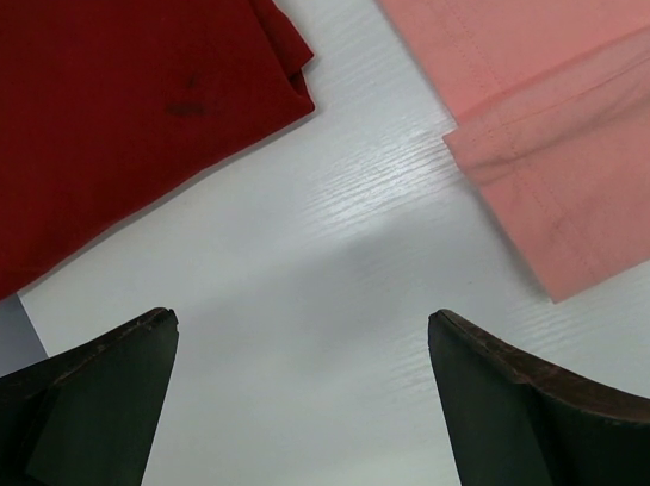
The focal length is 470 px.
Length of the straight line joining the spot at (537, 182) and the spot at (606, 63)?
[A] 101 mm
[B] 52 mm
B
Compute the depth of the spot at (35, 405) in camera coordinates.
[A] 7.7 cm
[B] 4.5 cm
A
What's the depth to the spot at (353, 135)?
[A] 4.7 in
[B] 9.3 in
B
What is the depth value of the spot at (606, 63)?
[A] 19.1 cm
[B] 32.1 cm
A
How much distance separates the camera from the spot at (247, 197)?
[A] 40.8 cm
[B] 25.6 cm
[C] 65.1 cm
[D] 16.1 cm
B
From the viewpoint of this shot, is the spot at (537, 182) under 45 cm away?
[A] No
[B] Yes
B
